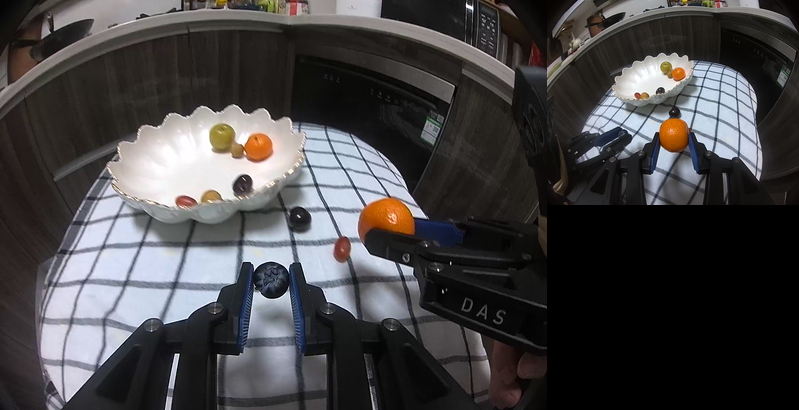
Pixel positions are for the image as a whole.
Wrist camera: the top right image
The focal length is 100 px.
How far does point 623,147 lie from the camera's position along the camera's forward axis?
12.2 centimetres

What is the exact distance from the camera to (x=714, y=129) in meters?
0.202

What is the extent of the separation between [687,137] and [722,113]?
0.516ft

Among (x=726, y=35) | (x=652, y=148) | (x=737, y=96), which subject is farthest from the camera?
(x=726, y=35)

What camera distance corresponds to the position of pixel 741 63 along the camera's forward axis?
436 millimetres

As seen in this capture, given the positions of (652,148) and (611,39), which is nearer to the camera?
(652,148)

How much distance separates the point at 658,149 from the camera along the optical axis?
10.4cm

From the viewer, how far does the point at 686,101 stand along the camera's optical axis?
273 millimetres

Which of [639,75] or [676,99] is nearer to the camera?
[676,99]

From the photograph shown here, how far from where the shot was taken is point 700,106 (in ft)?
0.828

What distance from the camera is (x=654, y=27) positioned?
49.2 centimetres

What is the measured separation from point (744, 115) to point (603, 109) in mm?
466

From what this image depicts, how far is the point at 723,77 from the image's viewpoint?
1.044ft

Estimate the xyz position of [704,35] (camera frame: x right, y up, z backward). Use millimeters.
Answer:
(236, 565, -562)

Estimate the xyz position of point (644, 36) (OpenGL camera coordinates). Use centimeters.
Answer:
(-21.8, 52.3, -53.7)

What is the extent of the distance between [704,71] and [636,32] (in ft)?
1.897

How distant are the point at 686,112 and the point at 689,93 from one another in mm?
71
